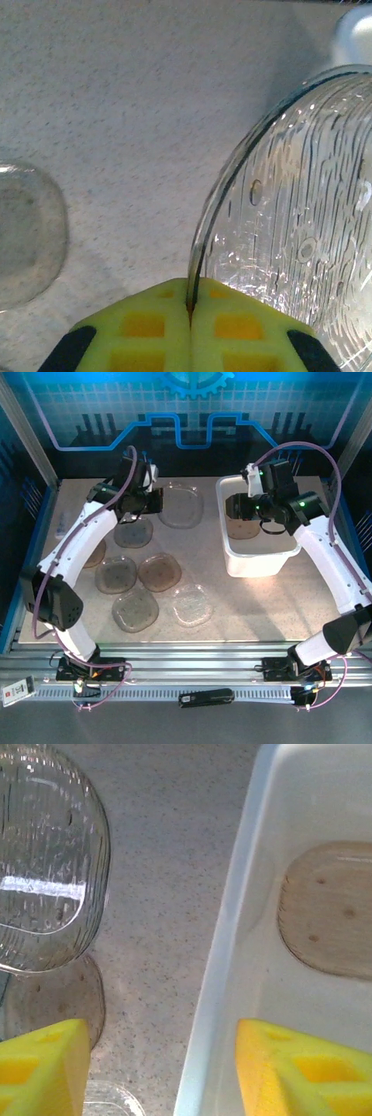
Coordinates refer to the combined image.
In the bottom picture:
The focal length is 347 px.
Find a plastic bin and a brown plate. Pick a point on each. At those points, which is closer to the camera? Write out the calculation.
Plastic bin: pixel (226, 957), depth ~ 21.8 cm
Brown plate: pixel (357, 911), depth ~ 35.6 cm
Comparison: 21.8 < 35.6
Closer to the camera: plastic bin
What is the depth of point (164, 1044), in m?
0.39
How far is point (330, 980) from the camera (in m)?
0.35
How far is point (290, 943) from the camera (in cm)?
36.3
